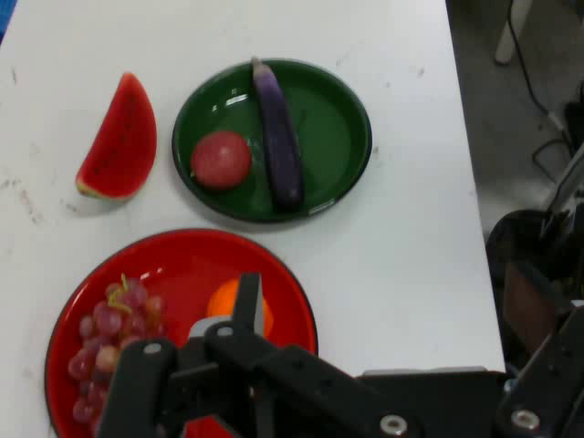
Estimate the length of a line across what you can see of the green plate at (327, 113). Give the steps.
True span ≈ 21.9 cm
Opposite edges: (172, 140), (370, 140)
Apparent span = 370 − 172 = 198 px
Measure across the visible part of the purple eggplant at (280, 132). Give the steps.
True span ≈ 3.3 cm
Opposite edges: (264, 135), (294, 130)
Apparent span = √((294 − 264)² + (135 − 130)²) = 30 px
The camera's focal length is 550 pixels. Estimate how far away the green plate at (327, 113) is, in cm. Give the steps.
Distance = focal length × true span ÷ apparent span = 550 × 21.9 ÷ 198 = 60.8 cm
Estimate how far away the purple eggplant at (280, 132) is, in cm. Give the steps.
Distance = focal length × true span ÷ apparent span = 550 × 3.3 ÷ 30 = 60.5 cm
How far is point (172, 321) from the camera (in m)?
0.53
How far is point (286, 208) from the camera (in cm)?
57.5
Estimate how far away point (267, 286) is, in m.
0.53
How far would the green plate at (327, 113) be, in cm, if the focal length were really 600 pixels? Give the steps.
Distance = focal length × true span ÷ apparent span = 600 × 21.9 ÷ 198 = 66.4 cm
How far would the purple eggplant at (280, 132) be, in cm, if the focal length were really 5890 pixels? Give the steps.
Distance = focal length × true span ÷ apparent span = 5890 × 3.3 ÷ 30 = 647.9 cm
